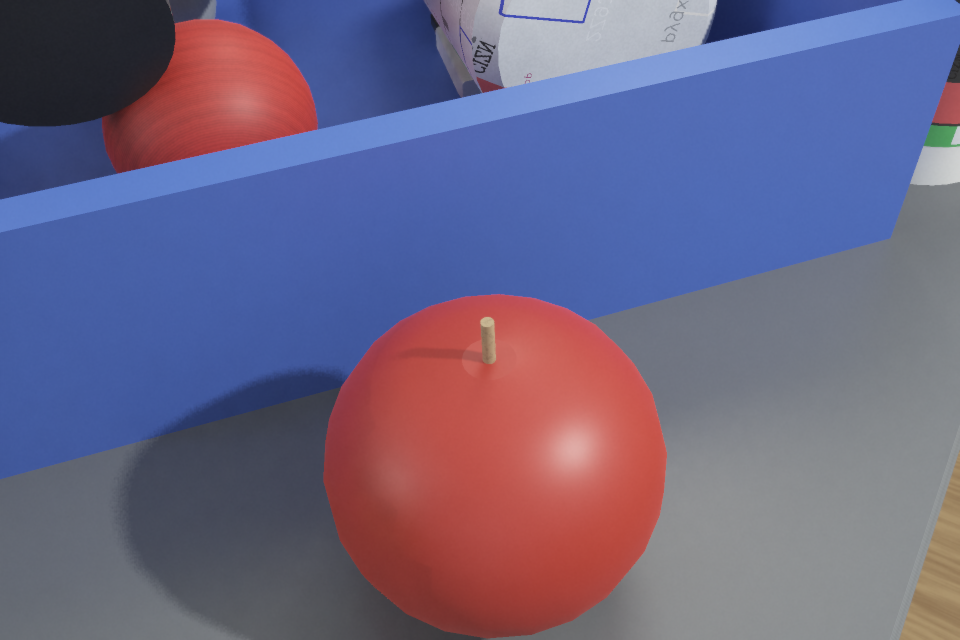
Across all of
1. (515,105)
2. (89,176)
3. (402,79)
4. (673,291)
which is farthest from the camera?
(402,79)

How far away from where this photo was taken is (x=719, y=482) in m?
0.240

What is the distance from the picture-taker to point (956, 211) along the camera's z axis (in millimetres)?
303

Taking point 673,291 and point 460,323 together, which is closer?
point 460,323

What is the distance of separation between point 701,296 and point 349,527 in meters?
0.138

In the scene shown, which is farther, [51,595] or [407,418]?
[51,595]

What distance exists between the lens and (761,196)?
0.265 meters

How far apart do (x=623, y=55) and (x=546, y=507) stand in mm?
168

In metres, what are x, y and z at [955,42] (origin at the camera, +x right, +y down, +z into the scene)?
(0.120, -0.070, 0.247)

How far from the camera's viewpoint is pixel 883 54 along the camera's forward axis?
242mm

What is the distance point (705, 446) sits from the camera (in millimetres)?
247

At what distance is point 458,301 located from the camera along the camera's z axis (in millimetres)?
202

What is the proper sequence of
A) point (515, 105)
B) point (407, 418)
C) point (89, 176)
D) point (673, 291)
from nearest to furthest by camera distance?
point (407, 418), point (515, 105), point (673, 291), point (89, 176)

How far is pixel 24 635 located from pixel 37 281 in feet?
0.262

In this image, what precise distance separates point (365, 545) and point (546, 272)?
10.0 cm

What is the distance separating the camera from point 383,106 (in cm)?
34.9

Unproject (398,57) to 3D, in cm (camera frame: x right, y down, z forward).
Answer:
(-3.1, -9.9, 37.1)

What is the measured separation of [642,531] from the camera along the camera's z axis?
0.618 ft

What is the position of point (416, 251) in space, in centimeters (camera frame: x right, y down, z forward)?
(-1.6, -1.7, 24.0)

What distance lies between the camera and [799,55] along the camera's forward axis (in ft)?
0.768

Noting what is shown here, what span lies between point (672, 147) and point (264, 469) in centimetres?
13.0

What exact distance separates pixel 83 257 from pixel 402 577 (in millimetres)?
98

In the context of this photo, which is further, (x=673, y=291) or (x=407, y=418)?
(x=673, y=291)
